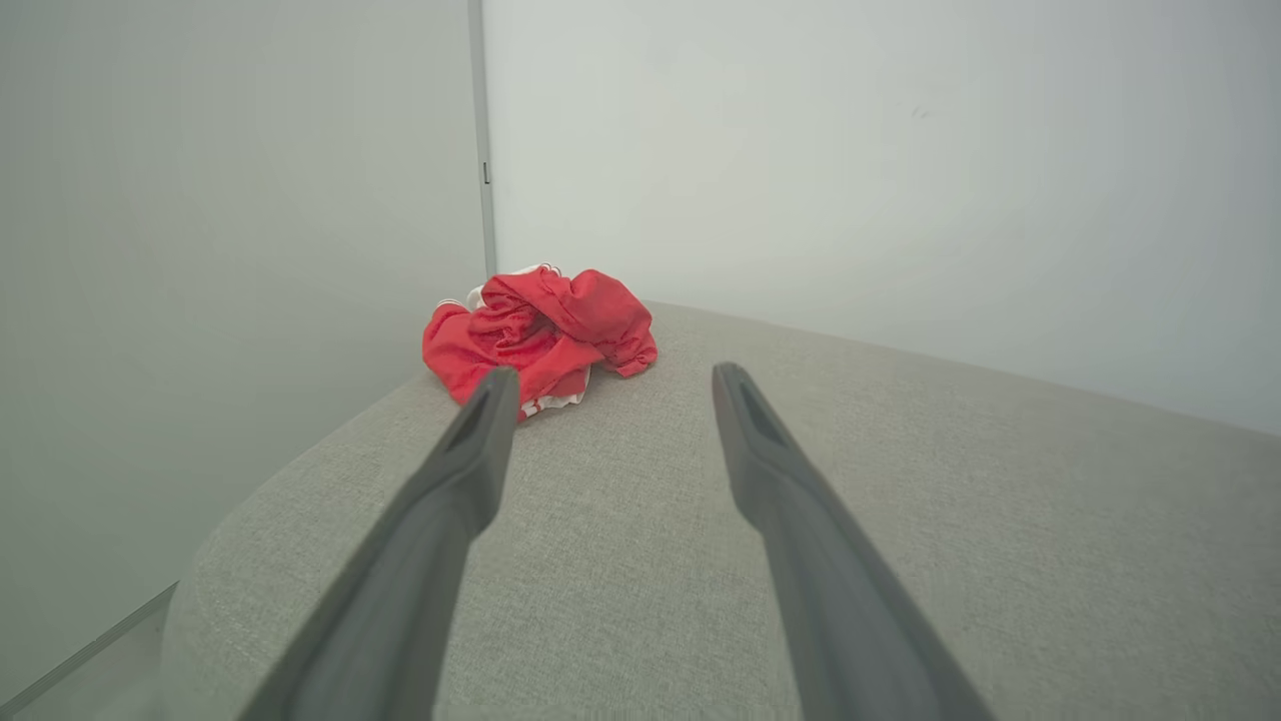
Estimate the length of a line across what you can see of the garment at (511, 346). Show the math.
Physical size ≈ 17.8 cm
Edge pixels: (432, 372), (643, 306)
Apparent size = sqrt((643 - 432)^2 + (372 - 306)^2) = 221 px
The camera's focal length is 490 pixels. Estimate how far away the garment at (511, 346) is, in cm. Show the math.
Distance from the camera = focal length * physical size / apparent size = 490 * 17.8 / 221 = 39.5 cm
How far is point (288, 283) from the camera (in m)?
0.567
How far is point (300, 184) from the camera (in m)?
0.555
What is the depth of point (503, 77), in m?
0.778
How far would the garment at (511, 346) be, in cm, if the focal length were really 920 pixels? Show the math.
Distance from the camera = focal length * physical size / apparent size = 920 * 17.8 / 221 = 74.1 cm
